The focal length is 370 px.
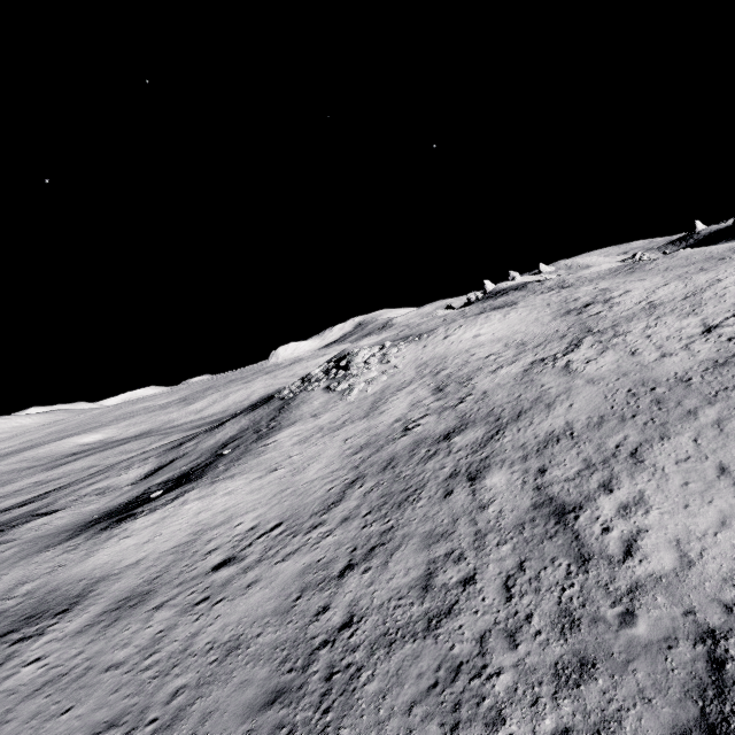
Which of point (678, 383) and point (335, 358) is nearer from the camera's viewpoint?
point (678, 383)

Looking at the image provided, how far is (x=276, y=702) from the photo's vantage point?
26.6 ft

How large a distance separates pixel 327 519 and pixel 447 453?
19.5ft

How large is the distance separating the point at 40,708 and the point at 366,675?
362 inches

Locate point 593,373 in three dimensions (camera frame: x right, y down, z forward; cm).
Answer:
(1168, 33, 1902)

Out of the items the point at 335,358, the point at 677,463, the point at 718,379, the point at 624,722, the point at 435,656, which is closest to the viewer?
the point at 624,722

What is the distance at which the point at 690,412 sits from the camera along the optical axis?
13367 mm

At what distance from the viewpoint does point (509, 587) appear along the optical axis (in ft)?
30.2

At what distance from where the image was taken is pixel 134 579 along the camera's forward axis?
48.9 feet

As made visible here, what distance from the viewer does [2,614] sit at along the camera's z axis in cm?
1495

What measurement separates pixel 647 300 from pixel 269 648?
32051mm

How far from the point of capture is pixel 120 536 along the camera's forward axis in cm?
1878

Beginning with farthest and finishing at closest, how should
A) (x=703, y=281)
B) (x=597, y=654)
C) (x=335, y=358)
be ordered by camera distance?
1. (x=335, y=358)
2. (x=703, y=281)
3. (x=597, y=654)

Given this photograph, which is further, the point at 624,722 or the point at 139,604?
the point at 139,604

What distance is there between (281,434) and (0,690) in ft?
57.6

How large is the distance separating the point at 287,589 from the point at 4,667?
9557 mm

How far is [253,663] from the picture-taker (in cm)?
930

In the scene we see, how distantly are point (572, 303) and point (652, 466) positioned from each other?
25774mm

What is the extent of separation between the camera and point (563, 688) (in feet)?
22.0

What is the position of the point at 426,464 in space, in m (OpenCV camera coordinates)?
(2.62, 4.29, 16.25)

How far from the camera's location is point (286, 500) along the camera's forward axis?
57.6ft

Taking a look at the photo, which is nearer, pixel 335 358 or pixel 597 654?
pixel 597 654

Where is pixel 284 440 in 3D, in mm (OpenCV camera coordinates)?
(-5869, 5141, 25906)
